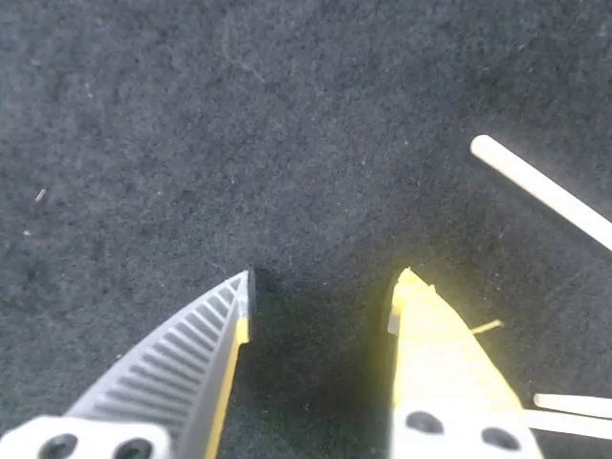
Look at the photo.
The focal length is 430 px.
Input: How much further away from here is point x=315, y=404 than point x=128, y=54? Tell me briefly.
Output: Measured from the camera, point x=315, y=404 sits behind point x=128, y=54 by 0.9 inches.
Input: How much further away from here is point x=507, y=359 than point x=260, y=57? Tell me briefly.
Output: Measured from the camera, point x=507, y=359 sits behind point x=260, y=57 by 0.8 inches.
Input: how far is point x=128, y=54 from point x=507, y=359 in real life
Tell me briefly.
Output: distance from point x=507, y=359 to point x=128, y=54 is roughly 5.5 inches
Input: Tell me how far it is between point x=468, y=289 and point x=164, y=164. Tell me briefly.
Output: The distance from point x=468, y=289 to point x=164, y=164 is 3.8 inches.
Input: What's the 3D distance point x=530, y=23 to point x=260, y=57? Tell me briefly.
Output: From point x=530, y=23 to point x=260, y=57 it is 2.9 inches.
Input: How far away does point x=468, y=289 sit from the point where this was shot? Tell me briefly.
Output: The distance from the camera to point x=468, y=289 is 5.2 inches.
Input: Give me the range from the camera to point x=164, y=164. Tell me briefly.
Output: The distance between the lens and point x=164, y=164 is 4.7 inches.
